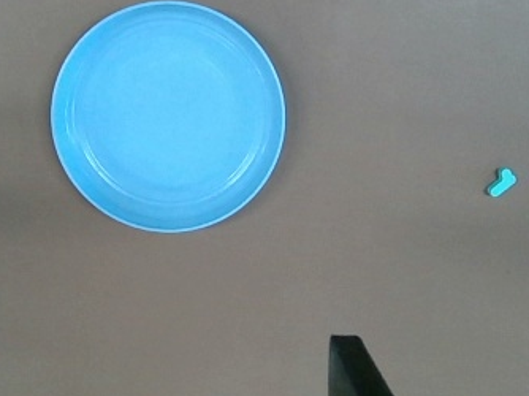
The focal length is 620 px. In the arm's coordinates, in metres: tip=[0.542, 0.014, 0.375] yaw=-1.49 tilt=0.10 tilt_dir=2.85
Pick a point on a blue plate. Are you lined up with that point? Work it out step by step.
Blue plate: pixel (170, 97)
Spot straight below the gripper: (193, 115)
Offset right in the image ≈ -0.020 m
Offset up in the image ≈ 0.017 m
Image right, in the arm's axes = (cos(yaw), sin(yaw)) = (cos(-1.49), sin(-1.49)) = (0.081, -0.997)
Image up, in the arm's axes = (-sin(yaw), cos(yaw)) = (0.997, 0.081)
Move = offset right × image right + offset up × image up = -0.020 × (0.081, -0.997) + 0.017 × (0.997, 0.081) = (0.015, 0.021) m
New position = tip + move = (0.542, 0.014) + (0.015, 0.021) = (0.557, 0.035) m
Length of the move = √(0.015² + 0.021²) = 0.026 m
Lined up (within 0.02 m)? 0.026 ≥ 0.02, so no
